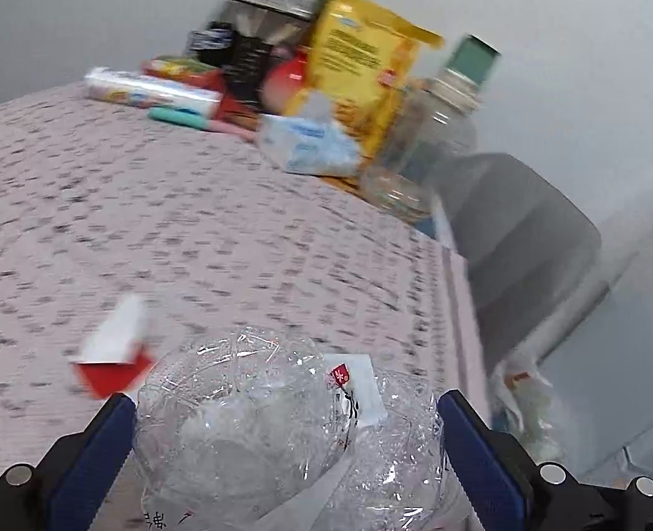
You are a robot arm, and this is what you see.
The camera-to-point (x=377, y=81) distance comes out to 62.0 centimetres.
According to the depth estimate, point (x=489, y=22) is 74.0 centimetres from the camera.
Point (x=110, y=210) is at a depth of 29.3 centimetres.
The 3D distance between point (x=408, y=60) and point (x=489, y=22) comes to 37.6 centimetres.
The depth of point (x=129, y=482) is 14.9 centimetres.
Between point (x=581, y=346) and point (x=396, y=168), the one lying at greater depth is point (x=581, y=346).
